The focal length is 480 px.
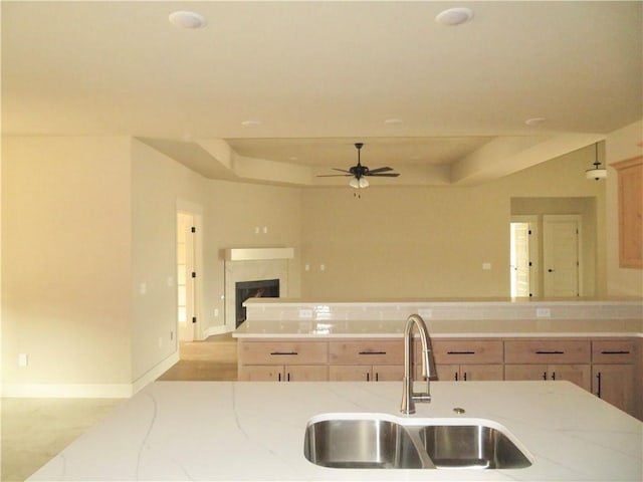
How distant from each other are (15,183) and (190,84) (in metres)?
2.68

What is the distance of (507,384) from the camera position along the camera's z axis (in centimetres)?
196

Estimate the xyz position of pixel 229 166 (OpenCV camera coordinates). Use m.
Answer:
(-1.28, -1.04, 6.65)

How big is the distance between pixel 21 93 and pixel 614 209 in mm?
5068

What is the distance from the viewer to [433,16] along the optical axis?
7.14 feet

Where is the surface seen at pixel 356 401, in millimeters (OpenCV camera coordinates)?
(124, 575, 1717)

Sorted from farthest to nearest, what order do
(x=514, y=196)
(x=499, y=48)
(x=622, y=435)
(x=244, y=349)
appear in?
1. (x=514, y=196)
2. (x=244, y=349)
3. (x=499, y=48)
4. (x=622, y=435)

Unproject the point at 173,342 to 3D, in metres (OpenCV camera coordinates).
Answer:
(-1.83, 1.26, 5.90)

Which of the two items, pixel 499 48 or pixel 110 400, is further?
pixel 110 400

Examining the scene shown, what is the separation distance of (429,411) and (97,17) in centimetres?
218

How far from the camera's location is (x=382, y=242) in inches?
359

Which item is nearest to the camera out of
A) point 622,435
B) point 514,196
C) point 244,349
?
point 622,435

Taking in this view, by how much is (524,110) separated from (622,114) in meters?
0.88

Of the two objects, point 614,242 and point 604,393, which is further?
point 614,242

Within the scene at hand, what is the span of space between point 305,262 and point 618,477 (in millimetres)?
8083

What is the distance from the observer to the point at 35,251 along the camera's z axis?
4.66 m

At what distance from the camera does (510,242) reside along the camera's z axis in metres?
9.84

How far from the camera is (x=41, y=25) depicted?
226 cm

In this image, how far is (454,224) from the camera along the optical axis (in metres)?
9.07

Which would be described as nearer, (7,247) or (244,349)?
(244,349)

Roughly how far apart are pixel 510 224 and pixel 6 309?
8.54 m

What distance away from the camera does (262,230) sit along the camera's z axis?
8414 mm

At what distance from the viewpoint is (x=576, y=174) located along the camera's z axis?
8797mm
